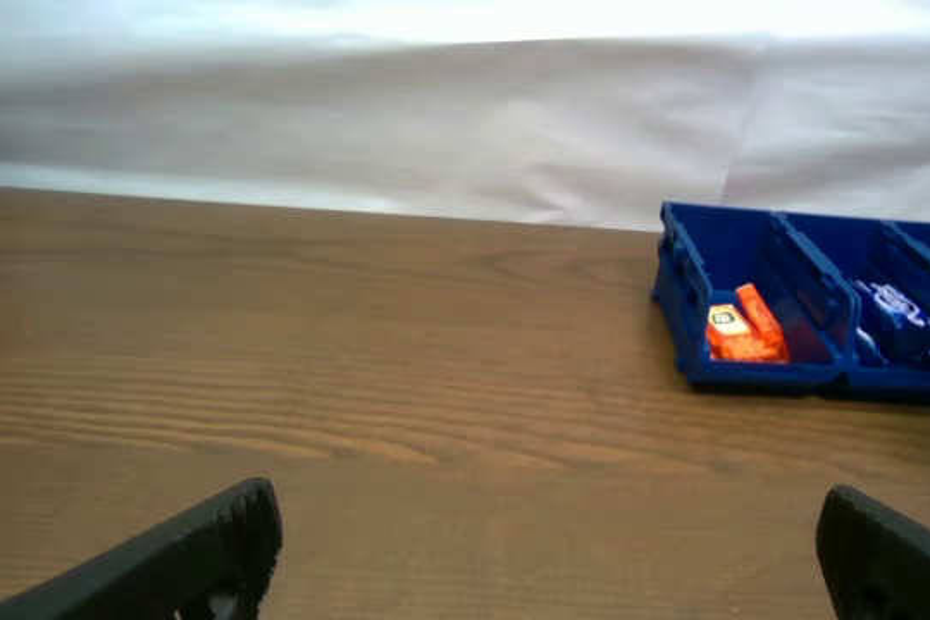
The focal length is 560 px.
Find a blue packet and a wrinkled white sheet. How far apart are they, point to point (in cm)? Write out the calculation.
Blue packet: at (899, 326), depth ≈ 40.0 cm
Wrinkled white sheet: at (536, 111), depth ≈ 55.9 cm
Gap in the image plane ≈ 33.7 cm
Depth gap = 55.9 - 40.0 = 15.9 cm
Straight-line distance = √(gap in the image plane² + depth gap²) = √(33.7² + 15.9²) = 37.3 cm
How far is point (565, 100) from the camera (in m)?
0.552
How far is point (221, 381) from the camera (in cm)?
36.8
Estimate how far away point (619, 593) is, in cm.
26.3
